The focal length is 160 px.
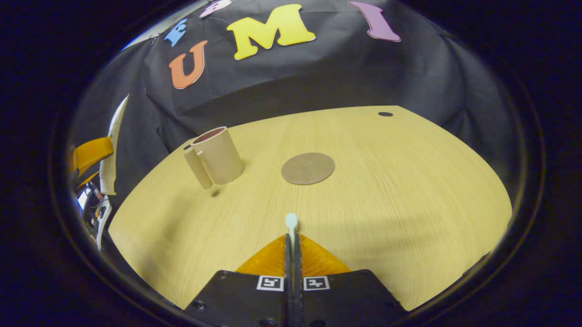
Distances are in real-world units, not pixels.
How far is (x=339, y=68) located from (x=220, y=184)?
23.54 inches

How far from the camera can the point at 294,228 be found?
0.149 metres

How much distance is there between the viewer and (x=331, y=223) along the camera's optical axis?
16.0 centimetres

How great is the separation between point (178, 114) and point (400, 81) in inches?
46.55

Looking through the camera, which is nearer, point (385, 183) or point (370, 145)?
point (385, 183)

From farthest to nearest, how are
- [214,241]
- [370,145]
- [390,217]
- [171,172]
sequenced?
1. [171,172]
2. [370,145]
3. [214,241]
4. [390,217]

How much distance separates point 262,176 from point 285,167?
1.80 inches

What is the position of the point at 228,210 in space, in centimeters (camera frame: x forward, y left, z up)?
(21.6, 9.9, -8.2)

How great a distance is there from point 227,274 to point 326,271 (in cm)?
6.4

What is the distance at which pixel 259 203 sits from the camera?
217mm

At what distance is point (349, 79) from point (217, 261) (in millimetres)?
697

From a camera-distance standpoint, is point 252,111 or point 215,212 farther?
point 252,111

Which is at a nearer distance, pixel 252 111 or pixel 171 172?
pixel 171 172

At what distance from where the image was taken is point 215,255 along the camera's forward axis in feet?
0.470

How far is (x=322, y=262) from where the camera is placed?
0.288ft

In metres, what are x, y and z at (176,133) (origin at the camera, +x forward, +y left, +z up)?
(0.795, 0.769, 0.240)

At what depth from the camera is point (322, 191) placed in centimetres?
20.9

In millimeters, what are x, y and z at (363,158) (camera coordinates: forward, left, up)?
(258, -133, 12)

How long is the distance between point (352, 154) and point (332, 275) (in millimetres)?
252

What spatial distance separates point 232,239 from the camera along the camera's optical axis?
0.538ft

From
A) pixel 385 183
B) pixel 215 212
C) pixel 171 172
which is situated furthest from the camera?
pixel 171 172

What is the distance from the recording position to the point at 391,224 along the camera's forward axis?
133 millimetres

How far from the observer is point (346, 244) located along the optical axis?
0.429ft
